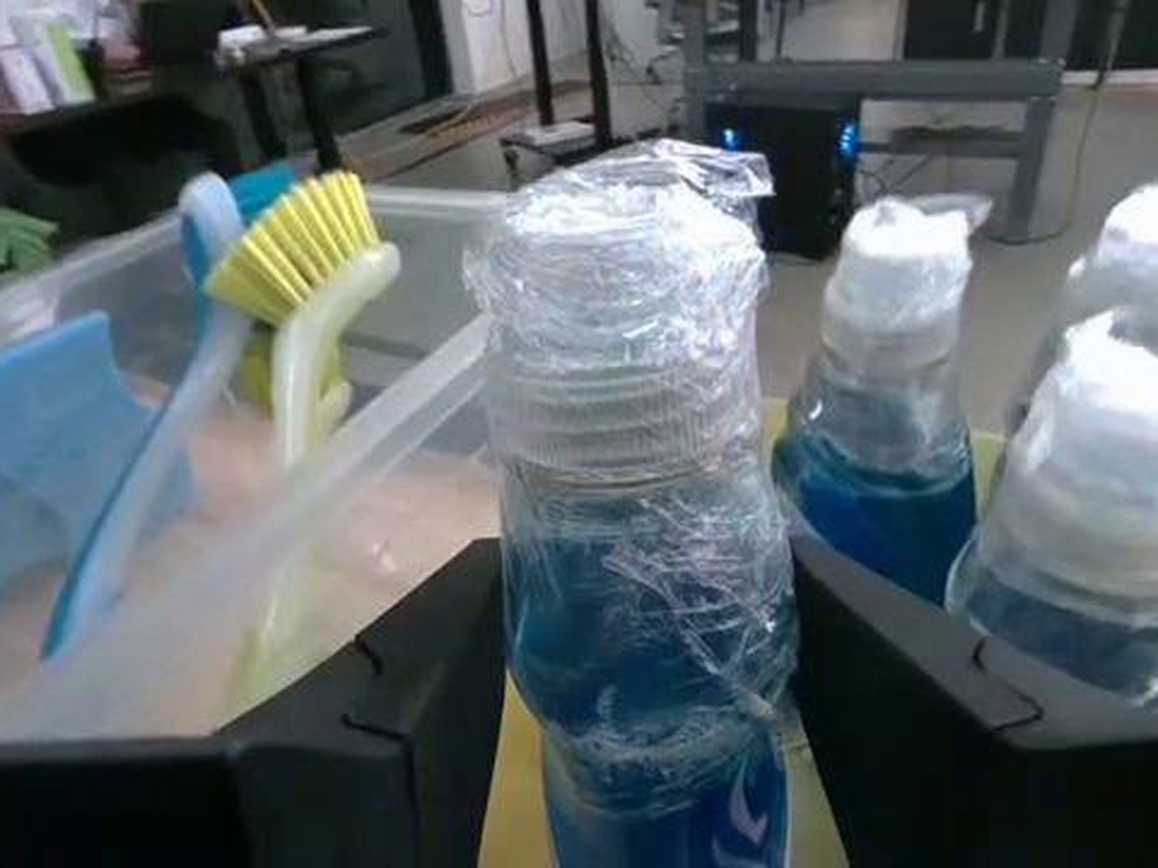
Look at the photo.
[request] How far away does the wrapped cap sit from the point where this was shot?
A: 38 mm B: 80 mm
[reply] B
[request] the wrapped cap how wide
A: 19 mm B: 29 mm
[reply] B
